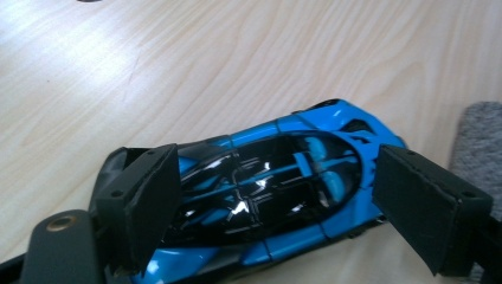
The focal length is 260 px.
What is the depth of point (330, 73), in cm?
17.9
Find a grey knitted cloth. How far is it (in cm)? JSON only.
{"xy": [476, 156], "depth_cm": 14.3}
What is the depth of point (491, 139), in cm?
14.6
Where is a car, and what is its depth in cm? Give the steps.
Location: (277, 178)
Opposite edges: (243, 130), (282, 261)
Size in pixels = sqrt((282 - 243)**2 + (261 - 130)**2) = 137 px
True size ~ 6.1 cm
Depth = focal length * true size / size in pixels = 260 * 6.1 / 137 = 11.6 cm
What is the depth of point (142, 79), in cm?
17.8
